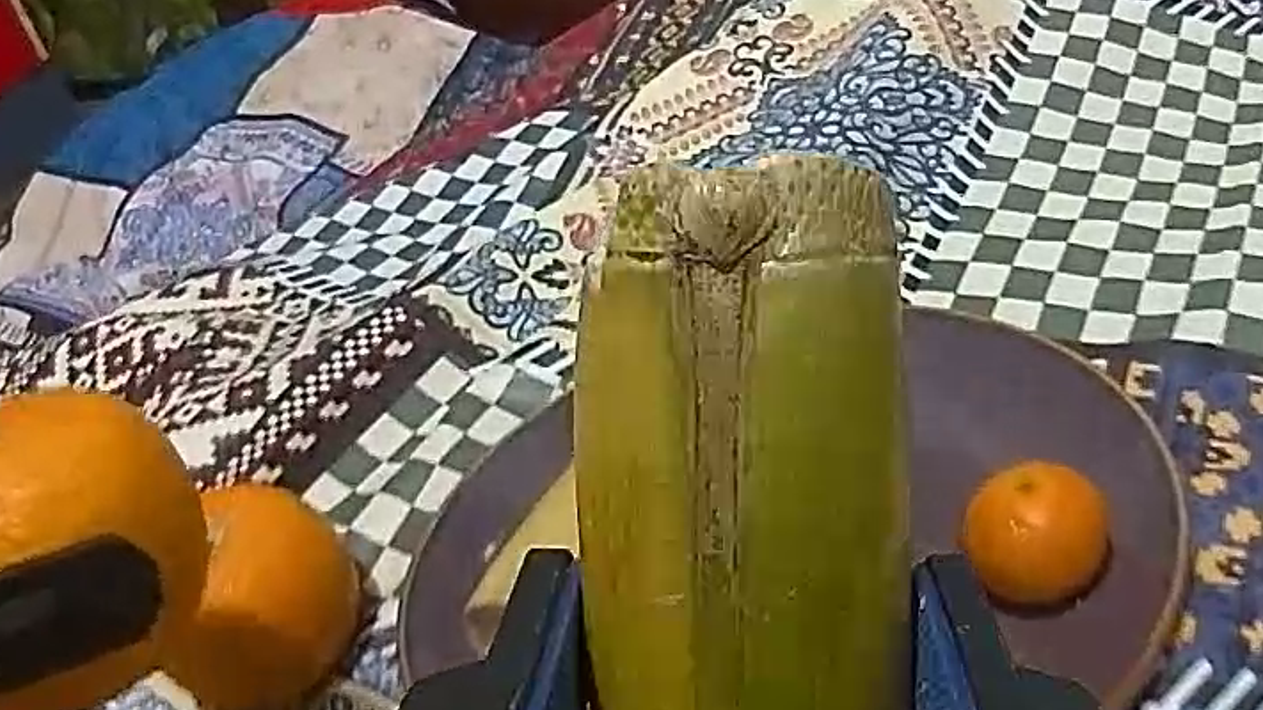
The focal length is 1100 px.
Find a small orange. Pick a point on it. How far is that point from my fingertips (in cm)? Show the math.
Where the fingertips would meet: at (744, 626), depth ≈ 12.9 cm
Small orange: at (1031, 535), depth ≈ 23.2 cm
Forward = object depth − fingertip depth = 23.2 − 12.9 = 10.3 cm
Right of the fingertips ≈ 6.4 cm
Down from the fingertips ≈ 1.0 cm
Straight-line distance = √(forward² + right² + down²) = √(10.3² + 6.4² + 1.0²) = 12.2 cm
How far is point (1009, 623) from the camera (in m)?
0.240
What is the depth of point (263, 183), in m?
0.868
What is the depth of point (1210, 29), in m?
0.416
